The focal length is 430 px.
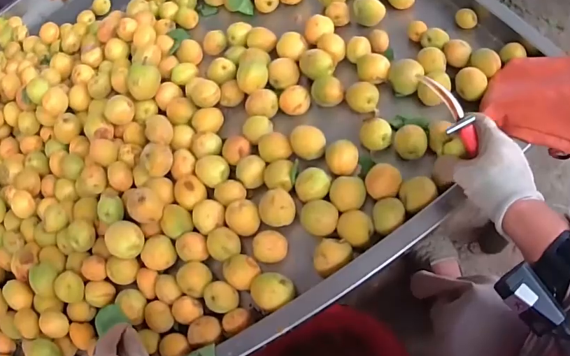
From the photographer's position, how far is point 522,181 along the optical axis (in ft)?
1.213

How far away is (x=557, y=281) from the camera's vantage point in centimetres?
31.5

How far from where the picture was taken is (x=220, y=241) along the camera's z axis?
1.783 ft

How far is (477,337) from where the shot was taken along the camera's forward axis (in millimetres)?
408

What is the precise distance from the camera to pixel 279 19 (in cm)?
74.7

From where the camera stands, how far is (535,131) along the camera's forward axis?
18.69 inches

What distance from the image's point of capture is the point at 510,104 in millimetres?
497

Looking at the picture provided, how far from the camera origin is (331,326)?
75.7 centimetres

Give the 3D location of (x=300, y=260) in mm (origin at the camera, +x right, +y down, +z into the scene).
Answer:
(19, 106, 543)

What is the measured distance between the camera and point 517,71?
1.720 ft

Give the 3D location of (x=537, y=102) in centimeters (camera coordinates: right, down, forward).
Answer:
(31.8, -8.4, 47.0)

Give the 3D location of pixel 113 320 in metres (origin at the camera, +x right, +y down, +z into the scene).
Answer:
(-0.226, 0.195, 0.515)
